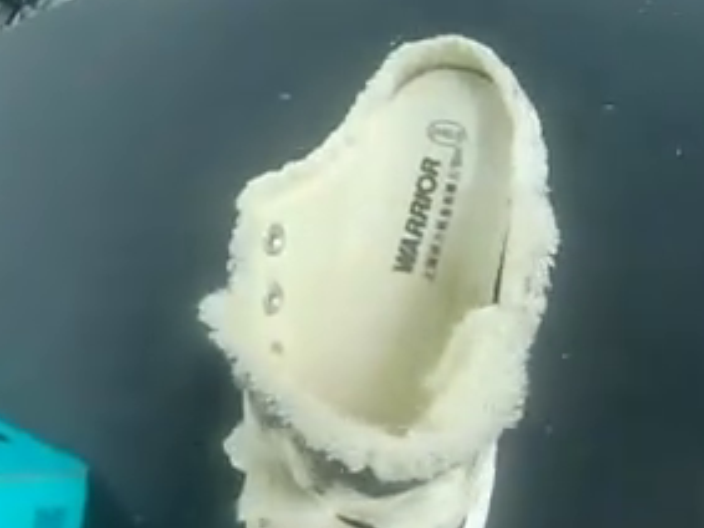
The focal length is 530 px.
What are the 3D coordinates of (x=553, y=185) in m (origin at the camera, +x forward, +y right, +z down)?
(0.256, 0.105, -0.042)

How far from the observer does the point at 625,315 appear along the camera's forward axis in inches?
8.78

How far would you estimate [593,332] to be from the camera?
0.23m

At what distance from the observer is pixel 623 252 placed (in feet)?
0.76

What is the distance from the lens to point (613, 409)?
21.1cm

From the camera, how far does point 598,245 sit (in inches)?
9.37

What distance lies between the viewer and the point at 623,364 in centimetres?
21.6

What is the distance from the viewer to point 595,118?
0.26 meters

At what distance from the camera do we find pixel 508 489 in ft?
0.71

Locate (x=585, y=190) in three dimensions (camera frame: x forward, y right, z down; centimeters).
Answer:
(24.9, 12.1, -4.0)

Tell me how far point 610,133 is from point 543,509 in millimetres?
185

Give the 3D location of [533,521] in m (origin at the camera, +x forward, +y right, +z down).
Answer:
(0.206, 0.088, 0.106)

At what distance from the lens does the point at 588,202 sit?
0.809 feet
